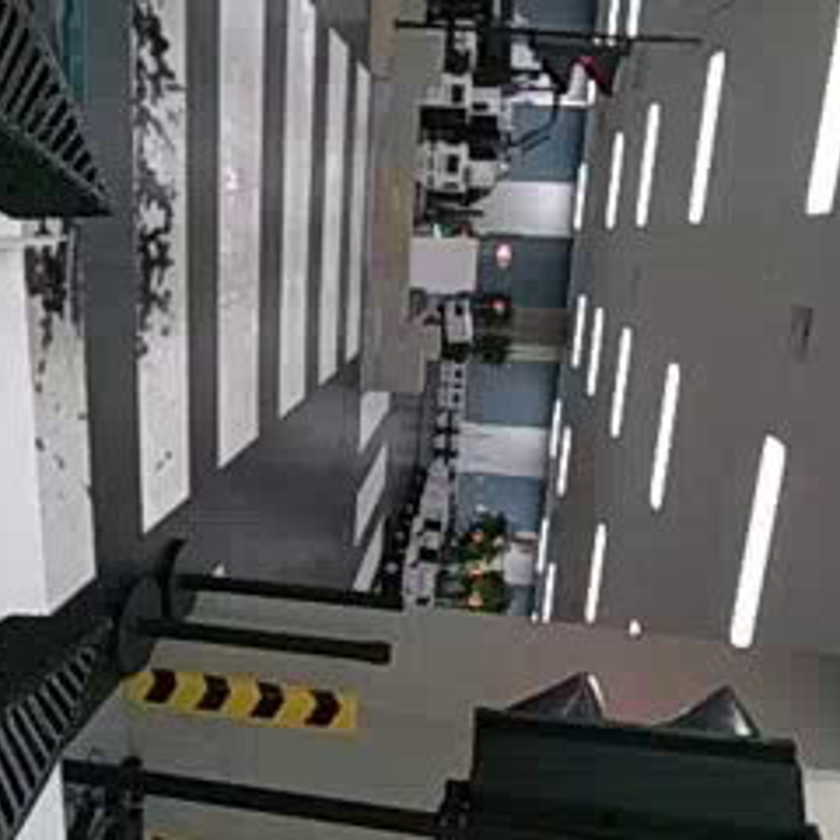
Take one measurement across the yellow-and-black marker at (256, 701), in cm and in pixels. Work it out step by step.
Actual size ≈ 77.1 cm
Edge pixels: (131, 683), (353, 715)
Size in pixels = √((353 − 131)² + (715 − 683)²) = 224 px
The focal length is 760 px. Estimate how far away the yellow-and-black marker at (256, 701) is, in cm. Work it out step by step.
Depth = focal length × actual size / size in pixels = 760 × 77.1 / 224 = 261.6 cm
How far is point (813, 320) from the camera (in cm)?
371.6
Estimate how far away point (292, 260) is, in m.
4.225
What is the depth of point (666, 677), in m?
2.789
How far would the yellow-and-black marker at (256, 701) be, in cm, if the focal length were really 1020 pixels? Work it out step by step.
Depth = focal length × actual size / size in pixels = 1020 × 77.1 / 224 = 351.1 cm
